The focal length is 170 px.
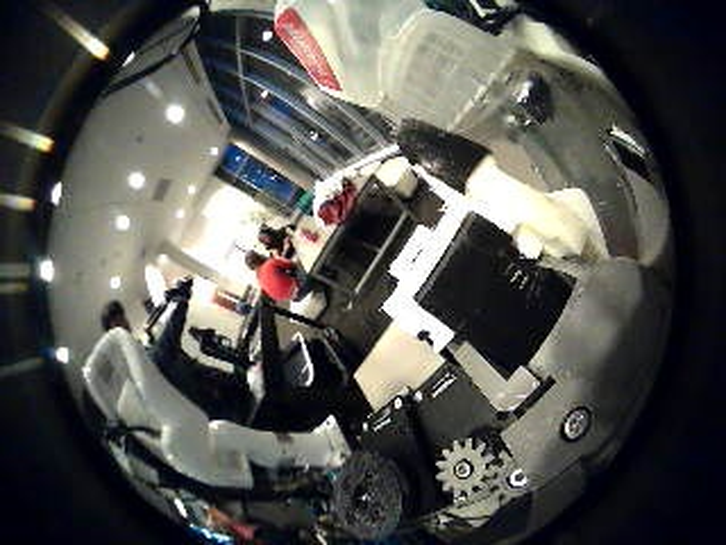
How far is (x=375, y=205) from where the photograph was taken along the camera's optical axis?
7.733 feet

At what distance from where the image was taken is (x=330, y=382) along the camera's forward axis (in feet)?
2.390

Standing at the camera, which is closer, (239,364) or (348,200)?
(239,364)

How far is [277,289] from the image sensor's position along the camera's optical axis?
4.867ft

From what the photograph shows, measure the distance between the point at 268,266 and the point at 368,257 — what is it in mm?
1021

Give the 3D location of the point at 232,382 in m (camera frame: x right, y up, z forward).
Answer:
(-0.670, -0.589, 0.642)

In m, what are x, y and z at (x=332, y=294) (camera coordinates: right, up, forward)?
(-0.366, -0.311, 2.095)

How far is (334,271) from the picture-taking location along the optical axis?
229.4 centimetres

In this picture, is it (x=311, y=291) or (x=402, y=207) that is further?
(x=311, y=291)

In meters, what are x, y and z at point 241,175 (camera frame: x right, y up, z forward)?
(-4.518, 3.491, 5.100)

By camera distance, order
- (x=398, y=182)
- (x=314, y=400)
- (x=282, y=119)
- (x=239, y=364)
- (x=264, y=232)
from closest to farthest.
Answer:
(x=314, y=400) → (x=239, y=364) → (x=398, y=182) → (x=264, y=232) → (x=282, y=119)

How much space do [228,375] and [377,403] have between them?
0.845 meters

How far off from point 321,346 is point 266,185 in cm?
680.9

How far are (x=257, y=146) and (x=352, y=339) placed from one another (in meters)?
6.116

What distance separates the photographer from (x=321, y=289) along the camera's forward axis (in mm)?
2092

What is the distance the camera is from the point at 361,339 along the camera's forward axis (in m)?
1.398

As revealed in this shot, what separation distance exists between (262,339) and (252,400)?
29.1 centimetres

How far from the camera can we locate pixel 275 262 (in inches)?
59.50

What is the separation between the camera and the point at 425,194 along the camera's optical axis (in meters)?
1.636

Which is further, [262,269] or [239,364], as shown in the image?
[262,269]

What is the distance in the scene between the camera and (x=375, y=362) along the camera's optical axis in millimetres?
467

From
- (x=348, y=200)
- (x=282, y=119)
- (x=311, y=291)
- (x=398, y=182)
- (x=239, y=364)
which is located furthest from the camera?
(x=282, y=119)

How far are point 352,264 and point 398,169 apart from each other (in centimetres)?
120.1
